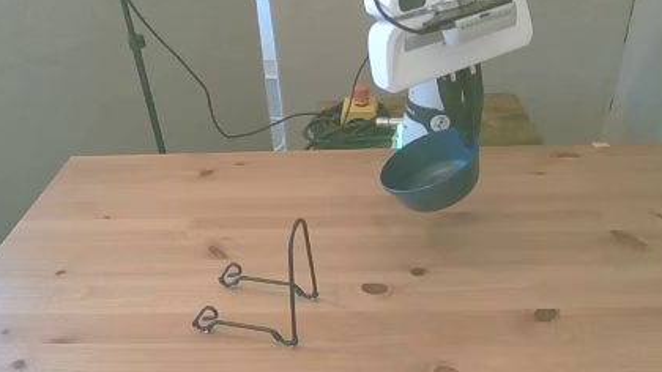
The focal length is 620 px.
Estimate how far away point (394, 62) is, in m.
0.66
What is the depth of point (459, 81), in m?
0.71
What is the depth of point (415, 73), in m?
0.68
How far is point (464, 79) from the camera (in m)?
0.71
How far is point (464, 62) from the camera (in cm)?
69.5
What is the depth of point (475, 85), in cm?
71.8
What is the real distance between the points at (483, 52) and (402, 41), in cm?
10.4
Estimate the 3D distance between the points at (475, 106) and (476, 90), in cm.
1.8
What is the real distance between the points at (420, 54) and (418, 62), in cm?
0.8
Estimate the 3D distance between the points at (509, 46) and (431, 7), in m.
0.13
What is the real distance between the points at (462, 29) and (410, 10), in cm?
8.1
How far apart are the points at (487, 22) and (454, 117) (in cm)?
11.3
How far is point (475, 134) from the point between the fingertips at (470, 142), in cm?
1.6
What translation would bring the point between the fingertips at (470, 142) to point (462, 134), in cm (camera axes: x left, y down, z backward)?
1.2, -0.8, 1.2
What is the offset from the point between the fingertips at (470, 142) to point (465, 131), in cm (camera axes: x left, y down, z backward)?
1.0, -1.1, 2.1
